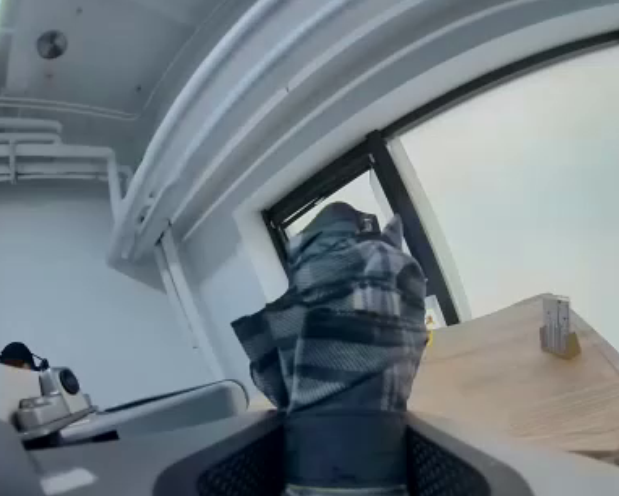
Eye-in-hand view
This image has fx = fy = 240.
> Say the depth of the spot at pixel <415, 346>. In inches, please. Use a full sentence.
The depth of the spot at pixel <415, 346> is 3.4 in.
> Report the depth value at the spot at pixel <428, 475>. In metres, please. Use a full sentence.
In camera coordinates, the spot at pixel <428, 475> has a depth of 0.055 m.
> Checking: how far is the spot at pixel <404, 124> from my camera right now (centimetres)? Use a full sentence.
Looking through the camera, the spot at pixel <404, 124> is about 120.9 cm away.
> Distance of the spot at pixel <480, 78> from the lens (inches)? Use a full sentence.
Looking through the camera, the spot at pixel <480, 78> is about 37.6 in away.
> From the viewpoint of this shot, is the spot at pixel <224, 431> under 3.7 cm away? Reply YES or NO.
NO
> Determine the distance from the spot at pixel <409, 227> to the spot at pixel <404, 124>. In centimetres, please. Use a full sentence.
The vector from the spot at pixel <409, 227> to the spot at pixel <404, 124> has a length of 56.6 cm.
